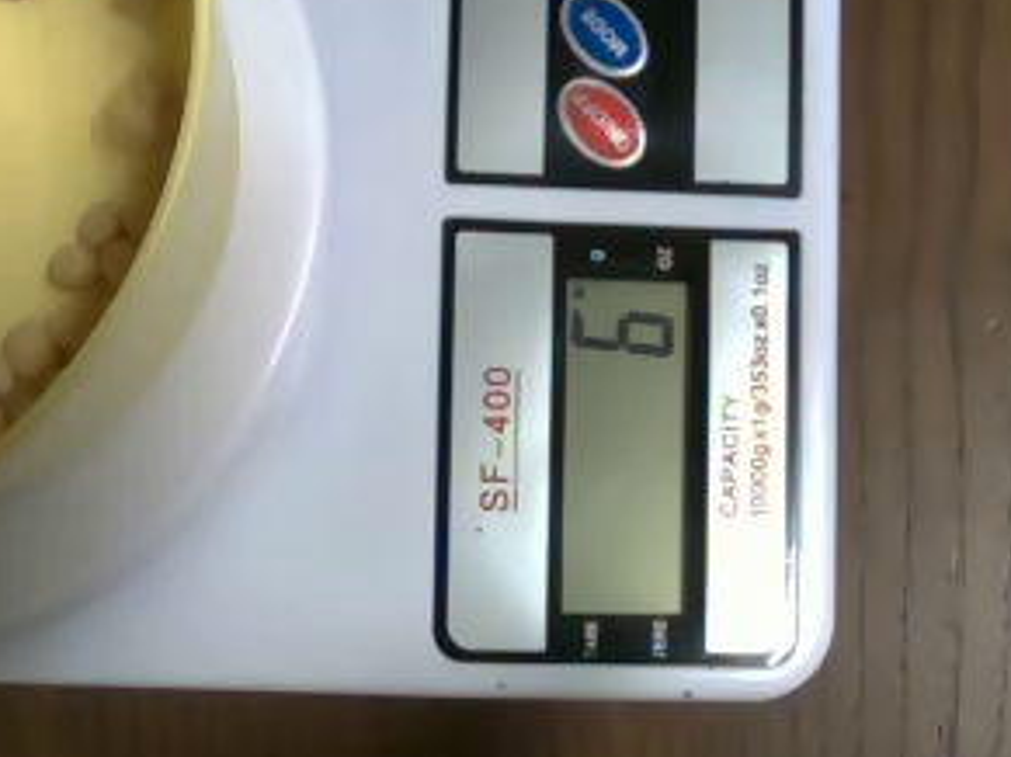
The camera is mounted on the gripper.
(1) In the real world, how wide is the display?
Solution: roughly 0.7 in
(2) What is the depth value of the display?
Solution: roughly 6.9 in
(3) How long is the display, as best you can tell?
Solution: roughly 2.0 in
